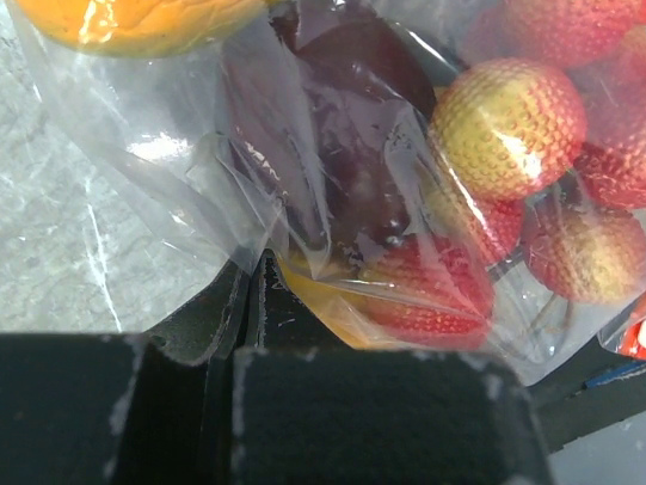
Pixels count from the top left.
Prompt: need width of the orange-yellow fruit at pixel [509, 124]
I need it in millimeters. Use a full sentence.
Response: A gripper closing on the orange-yellow fruit at pixel [509, 124] needs an opening of about 49 millimeters.

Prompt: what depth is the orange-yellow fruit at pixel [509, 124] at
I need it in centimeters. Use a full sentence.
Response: The orange-yellow fruit at pixel [509, 124] is at a depth of 15.0 centimeters.

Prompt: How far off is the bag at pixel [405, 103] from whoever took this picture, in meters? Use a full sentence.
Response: Relative to the camera, the bag at pixel [405, 103] sits at a depth of 0.162 meters.

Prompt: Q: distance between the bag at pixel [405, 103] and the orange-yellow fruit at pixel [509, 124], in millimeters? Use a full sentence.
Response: distance from the bag at pixel [405, 103] to the orange-yellow fruit at pixel [509, 124] is roughly 34 millimeters

